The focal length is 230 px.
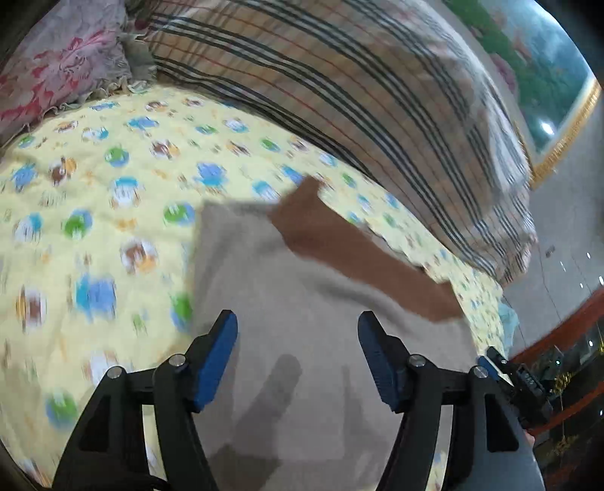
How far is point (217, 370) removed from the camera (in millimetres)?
81

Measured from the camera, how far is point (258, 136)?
0.906ft

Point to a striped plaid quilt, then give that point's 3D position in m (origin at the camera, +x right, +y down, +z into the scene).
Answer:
(359, 93), at (0.090, -0.233, 0.273)

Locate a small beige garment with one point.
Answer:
(286, 287)

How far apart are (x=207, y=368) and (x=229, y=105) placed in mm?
335

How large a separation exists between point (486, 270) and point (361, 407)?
0.732 m

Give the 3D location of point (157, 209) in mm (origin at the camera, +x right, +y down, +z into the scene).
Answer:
(-111, -36, 160)

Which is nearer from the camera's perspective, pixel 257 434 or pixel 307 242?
pixel 257 434

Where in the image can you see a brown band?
(339, 242)

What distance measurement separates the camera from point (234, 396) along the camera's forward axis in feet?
0.398

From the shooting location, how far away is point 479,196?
384mm

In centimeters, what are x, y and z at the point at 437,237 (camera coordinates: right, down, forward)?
(32.6, -3.9, 47.4)

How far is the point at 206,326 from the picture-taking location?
0.138 m

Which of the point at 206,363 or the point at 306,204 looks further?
the point at 306,204

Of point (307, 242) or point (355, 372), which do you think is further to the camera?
point (307, 242)

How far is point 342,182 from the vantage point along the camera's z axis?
12.71 inches

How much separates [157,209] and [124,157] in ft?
0.229

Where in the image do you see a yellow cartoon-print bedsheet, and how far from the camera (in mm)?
(113, 182), 143 mm

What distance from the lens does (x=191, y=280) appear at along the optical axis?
6.05 inches

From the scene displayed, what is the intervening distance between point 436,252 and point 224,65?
530 mm

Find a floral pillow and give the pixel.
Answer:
[56,68]

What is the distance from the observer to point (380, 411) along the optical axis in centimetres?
16.6
